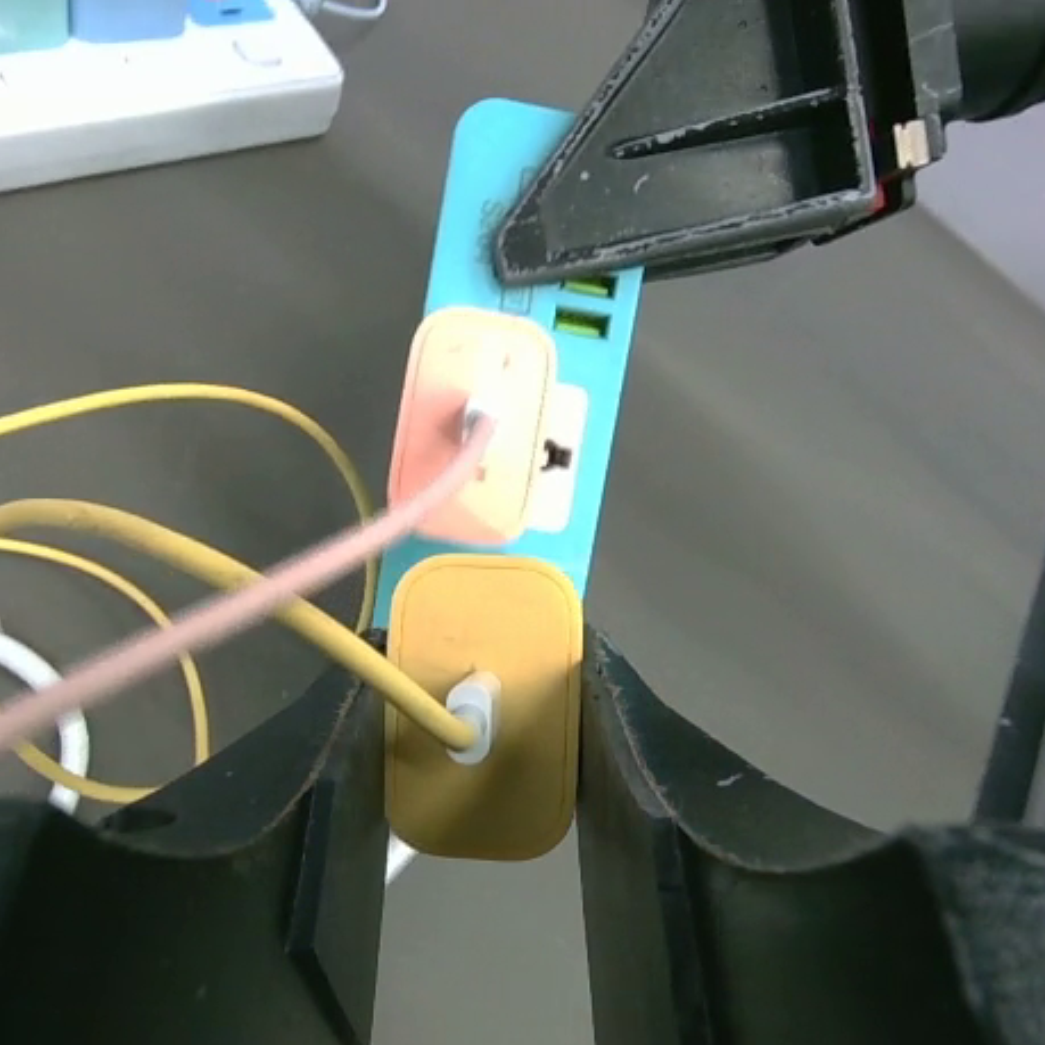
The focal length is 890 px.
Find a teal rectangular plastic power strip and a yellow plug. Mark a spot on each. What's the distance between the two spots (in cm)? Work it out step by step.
Teal rectangular plastic power strip: pixel (502, 137), depth ≈ 20.1 cm
Yellow plug: pixel (476, 620), depth ≈ 12.7 cm
Difference across the image ≈ 10.3 cm
Depth difference = 20.1 - 12.7 = 7.4 cm
Straight-line distance = sqrt(difference across the image^2 + depth difference^2) = sqrt(10.3^2 + 7.4^2) = 12.7 cm
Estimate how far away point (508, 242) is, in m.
0.196
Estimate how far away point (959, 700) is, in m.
0.365
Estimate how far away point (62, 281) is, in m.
0.292
